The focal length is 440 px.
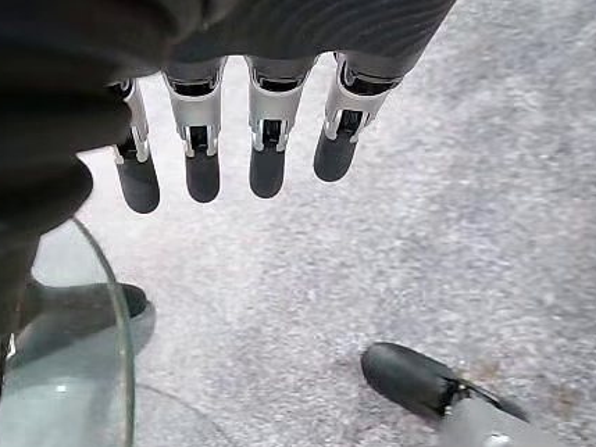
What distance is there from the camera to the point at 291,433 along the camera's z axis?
60.2 centimetres

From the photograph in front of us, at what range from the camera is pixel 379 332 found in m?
0.626

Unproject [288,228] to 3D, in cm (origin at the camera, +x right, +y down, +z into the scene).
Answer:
(-1.5, 0.9, 70.6)

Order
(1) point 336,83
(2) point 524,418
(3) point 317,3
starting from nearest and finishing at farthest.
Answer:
(3) point 317,3 → (1) point 336,83 → (2) point 524,418

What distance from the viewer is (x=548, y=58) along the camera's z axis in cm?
72.1

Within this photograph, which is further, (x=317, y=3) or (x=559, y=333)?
(x=559, y=333)

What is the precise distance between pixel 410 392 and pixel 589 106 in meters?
0.450

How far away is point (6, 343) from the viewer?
2.35 inches

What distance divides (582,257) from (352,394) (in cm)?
33.3

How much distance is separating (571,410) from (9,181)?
0.657 metres

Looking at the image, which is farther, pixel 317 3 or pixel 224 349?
pixel 224 349

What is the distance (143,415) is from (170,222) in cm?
33.2

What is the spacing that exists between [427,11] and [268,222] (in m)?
0.618

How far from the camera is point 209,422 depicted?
62.9cm

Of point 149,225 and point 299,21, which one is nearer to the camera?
point 299,21

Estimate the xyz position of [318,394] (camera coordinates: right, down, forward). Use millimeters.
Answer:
(32, 245, 613)

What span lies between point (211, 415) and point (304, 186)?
38.9 centimetres

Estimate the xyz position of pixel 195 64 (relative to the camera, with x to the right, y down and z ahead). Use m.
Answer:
(-0.028, -0.043, 0.125)

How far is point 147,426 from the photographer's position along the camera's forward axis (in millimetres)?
645

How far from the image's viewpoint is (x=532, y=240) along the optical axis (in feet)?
2.067

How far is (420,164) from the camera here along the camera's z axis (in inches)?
27.53

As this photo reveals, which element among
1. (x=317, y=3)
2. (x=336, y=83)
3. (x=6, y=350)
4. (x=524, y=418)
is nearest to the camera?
(x=6, y=350)

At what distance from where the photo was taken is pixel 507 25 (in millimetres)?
754
